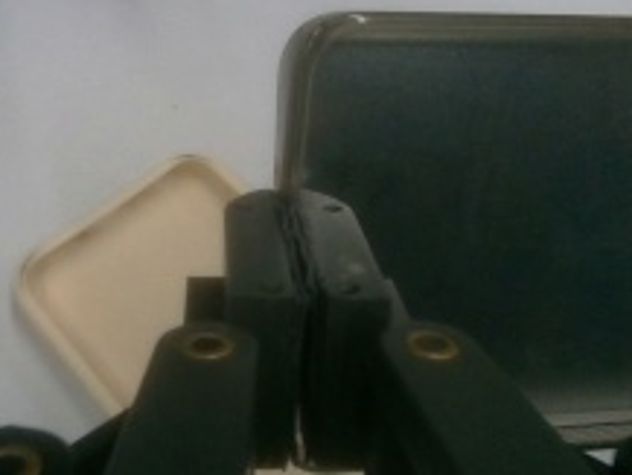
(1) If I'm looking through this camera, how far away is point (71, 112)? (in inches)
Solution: Approx. 8.8 in.
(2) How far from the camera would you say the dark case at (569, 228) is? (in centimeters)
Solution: Approx. 11.0 cm.
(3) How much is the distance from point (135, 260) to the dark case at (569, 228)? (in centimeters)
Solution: Approx. 13.7 cm.
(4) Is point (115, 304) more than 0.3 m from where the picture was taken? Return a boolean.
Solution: False
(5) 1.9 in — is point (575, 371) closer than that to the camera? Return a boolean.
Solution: False
